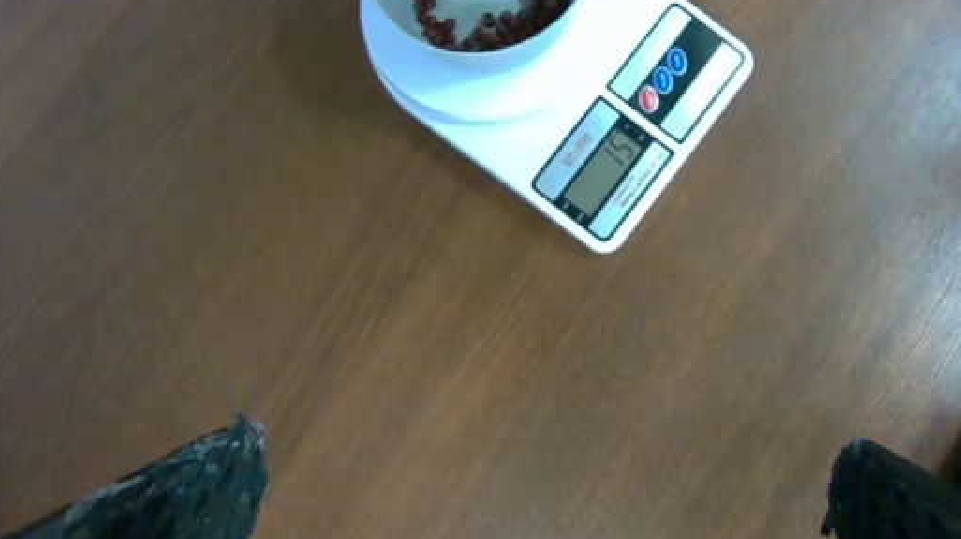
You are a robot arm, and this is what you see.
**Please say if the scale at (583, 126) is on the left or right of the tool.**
Right.

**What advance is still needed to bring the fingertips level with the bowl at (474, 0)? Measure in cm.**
Roughly 30.4 centimetres.

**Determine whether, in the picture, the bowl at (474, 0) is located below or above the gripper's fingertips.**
Above.

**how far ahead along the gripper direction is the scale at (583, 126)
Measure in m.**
Roughly 0.280 metres.

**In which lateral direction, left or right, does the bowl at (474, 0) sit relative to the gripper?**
Left.

